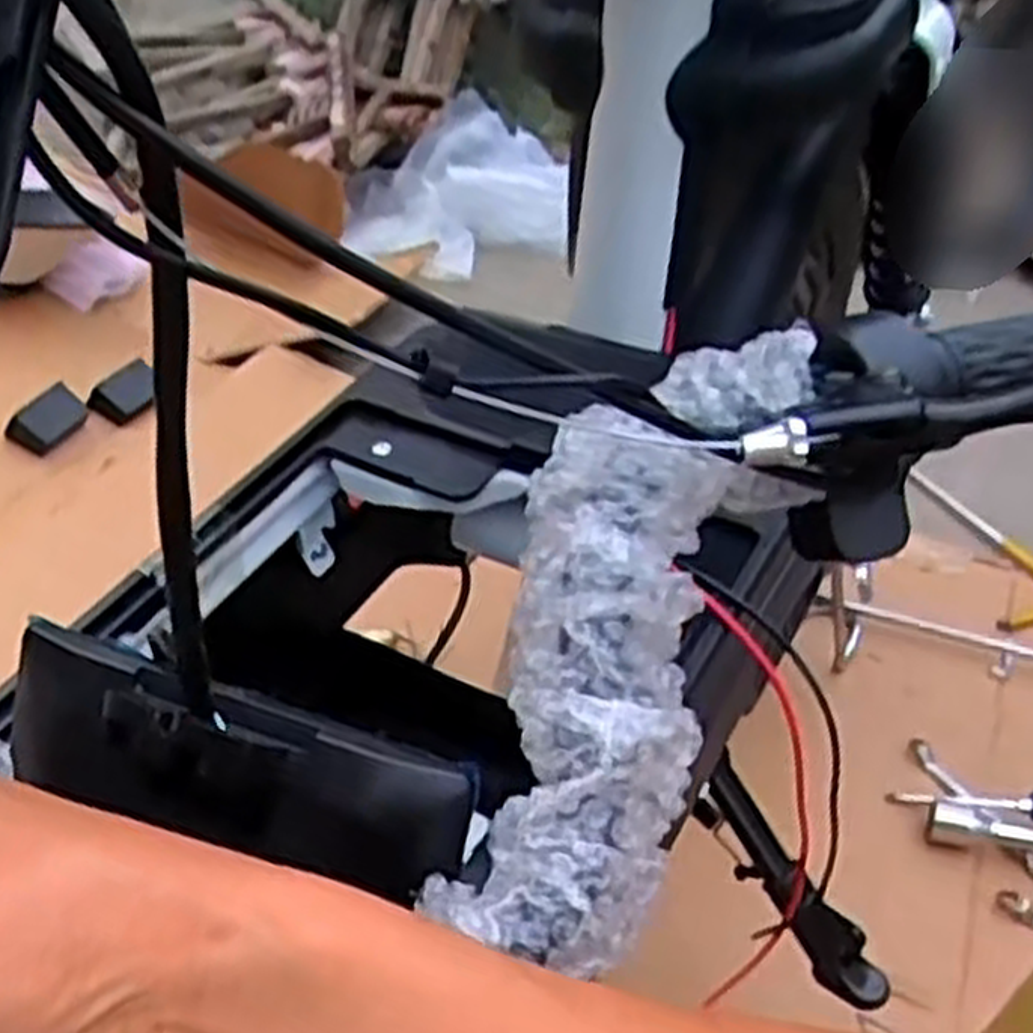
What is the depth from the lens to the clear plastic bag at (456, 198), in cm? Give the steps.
Opposite edges: (348, 190), (568, 190)
Physical size across the view ≈ 30.4 cm
Apparent size = 568 - 348 = 220 px
Focal length ≈ 1210 px
Depth = focal length × physical size / apparent size = 1210 × 30.4 / 220 = 167.2 cm
